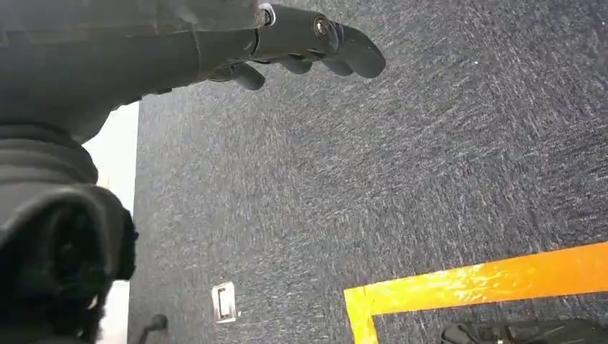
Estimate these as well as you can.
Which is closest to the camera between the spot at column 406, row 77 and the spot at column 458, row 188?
the spot at column 458, row 188
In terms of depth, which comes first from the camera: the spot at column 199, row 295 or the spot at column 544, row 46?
the spot at column 544, row 46
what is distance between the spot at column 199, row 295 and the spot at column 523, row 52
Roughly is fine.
45 in
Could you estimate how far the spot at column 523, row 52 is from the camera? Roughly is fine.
20 in
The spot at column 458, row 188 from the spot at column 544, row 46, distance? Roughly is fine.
10 in
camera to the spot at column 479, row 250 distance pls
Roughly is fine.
19 in
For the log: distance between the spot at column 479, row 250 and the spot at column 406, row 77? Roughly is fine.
14 in
